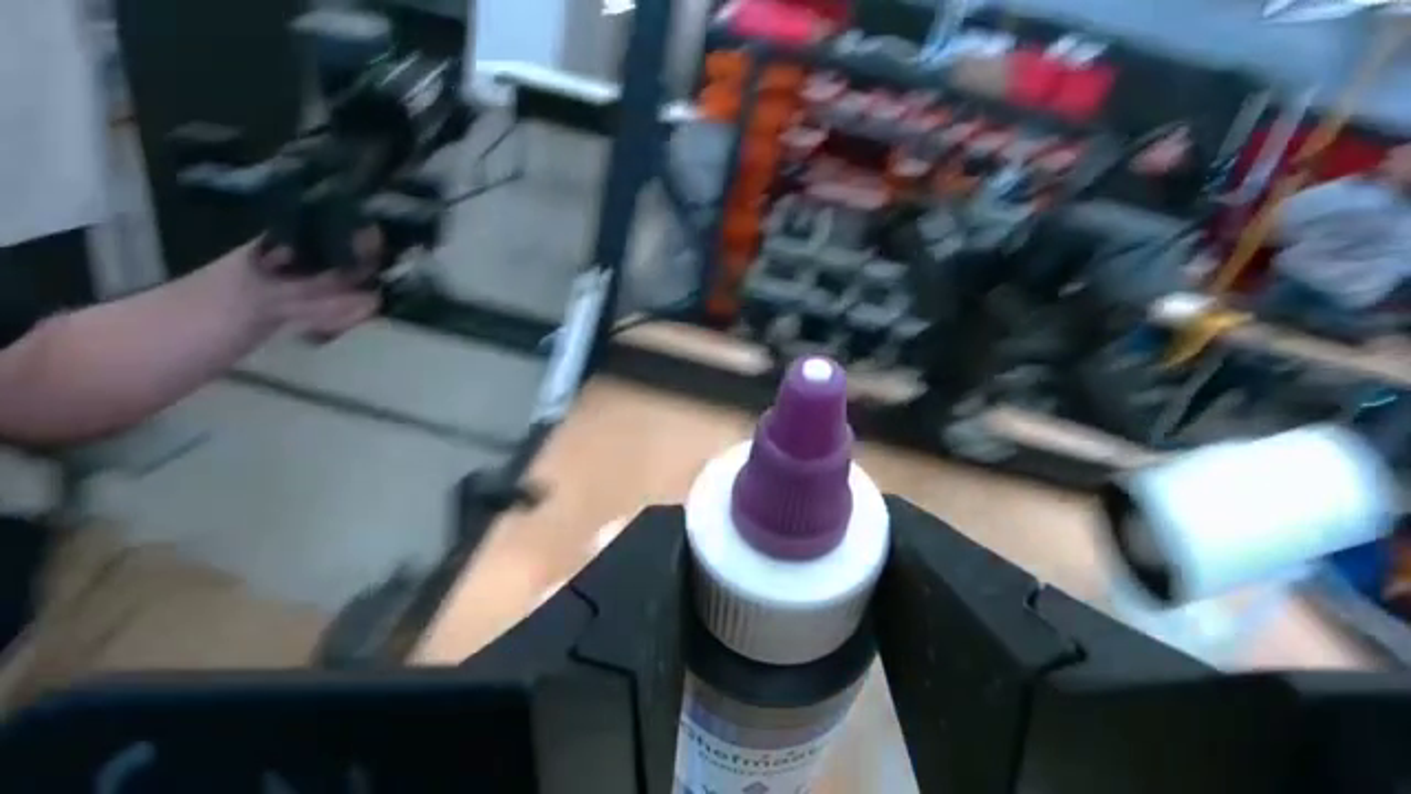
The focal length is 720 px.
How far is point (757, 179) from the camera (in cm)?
236.1
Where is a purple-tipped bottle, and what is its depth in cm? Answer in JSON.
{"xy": [790, 497], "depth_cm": 8.3}
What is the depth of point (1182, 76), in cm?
354.2
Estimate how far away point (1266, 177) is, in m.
3.33
